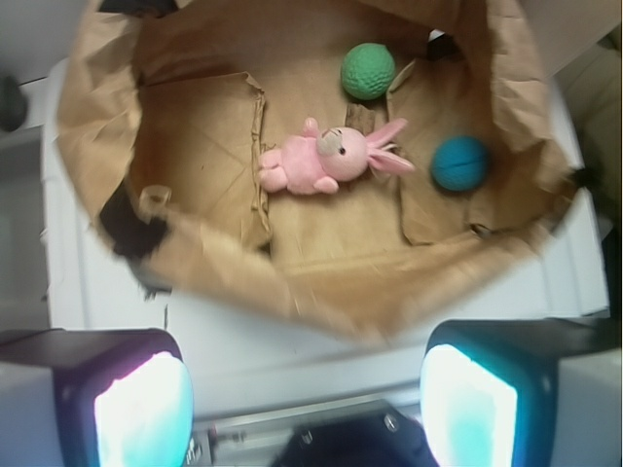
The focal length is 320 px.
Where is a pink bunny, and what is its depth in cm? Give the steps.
Position in the image: (312, 161)
Opposite edges: (336, 127), (336, 191)
Size in pixels = 191 − 127 = 64 px
True size ≈ 4.2 cm
Depth = focal length × true size / size in pixels = 320 × 4.2 / 64 = 21.0 cm
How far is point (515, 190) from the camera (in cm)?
19.5
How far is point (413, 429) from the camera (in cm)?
21.7
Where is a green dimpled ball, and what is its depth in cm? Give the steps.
Position in the image: (368, 67)
Opposite edges: (367, 43), (367, 99)
Size in pixels = 99 − 43 = 56 px
True size ≈ 3.9 cm
Depth = focal length × true size / size in pixels = 320 × 3.9 / 56 = 22.3 cm
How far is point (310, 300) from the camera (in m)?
0.116
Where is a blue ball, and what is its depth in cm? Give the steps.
Position in the image: (459, 165)
Opposite edges: (432, 163), (487, 163)
Size in pixels = 487 − 432 = 55 px
True size ≈ 3.7 cm
Depth = focal length × true size / size in pixels = 320 × 3.7 / 55 = 21.5 cm
